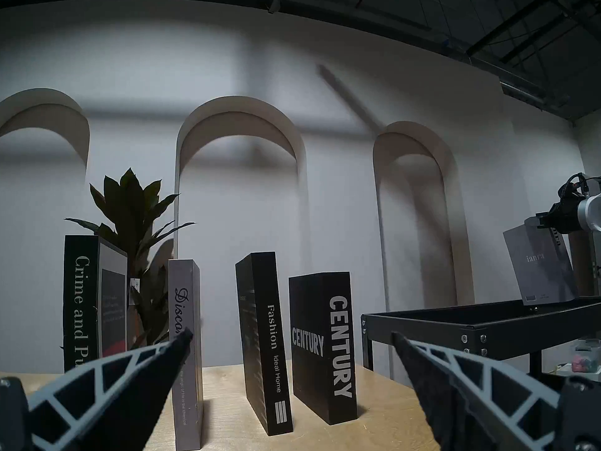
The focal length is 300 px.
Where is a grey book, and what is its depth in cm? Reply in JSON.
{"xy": [184, 272], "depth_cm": 37.4}
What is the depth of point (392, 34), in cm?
236.1
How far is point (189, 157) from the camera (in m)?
1.90
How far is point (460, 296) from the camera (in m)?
2.30
